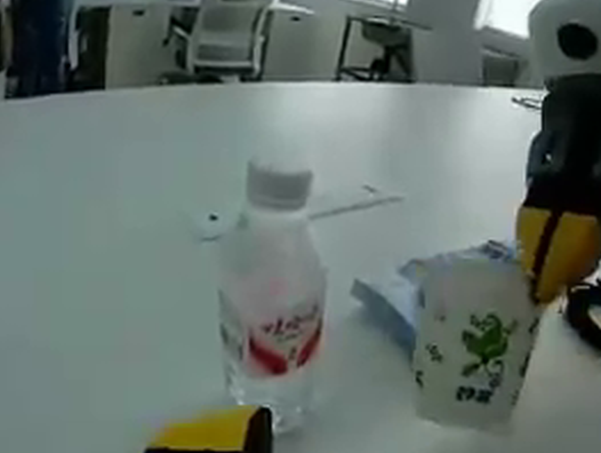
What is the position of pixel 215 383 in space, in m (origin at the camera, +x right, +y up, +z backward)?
(-0.066, -0.110, -0.333)

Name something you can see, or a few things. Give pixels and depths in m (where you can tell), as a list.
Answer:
- white table (65, 250): 0.449 m
- white paper cup (476, 337): 0.218 m
- clear water bottle (273, 300)
- thin white strip (327, 204): 0.598 m

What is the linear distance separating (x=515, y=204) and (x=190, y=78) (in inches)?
105.48

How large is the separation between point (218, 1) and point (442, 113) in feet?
7.312

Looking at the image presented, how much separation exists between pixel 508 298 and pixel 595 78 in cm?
13.4

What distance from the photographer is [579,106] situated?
0.235 metres

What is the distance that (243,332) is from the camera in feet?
0.835

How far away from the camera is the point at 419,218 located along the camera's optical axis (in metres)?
0.596

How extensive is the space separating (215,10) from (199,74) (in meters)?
0.411

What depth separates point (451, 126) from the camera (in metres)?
1.004

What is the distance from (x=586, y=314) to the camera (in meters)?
0.405

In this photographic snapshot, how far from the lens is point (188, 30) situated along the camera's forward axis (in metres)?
2.986

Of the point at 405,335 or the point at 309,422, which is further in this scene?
the point at 405,335

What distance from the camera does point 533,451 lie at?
11.11 inches

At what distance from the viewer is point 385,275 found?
0.467 meters

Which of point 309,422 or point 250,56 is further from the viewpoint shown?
point 250,56

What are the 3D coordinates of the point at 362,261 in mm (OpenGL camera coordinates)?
(63, -36, -494)

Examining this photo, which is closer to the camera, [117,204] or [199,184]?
[117,204]
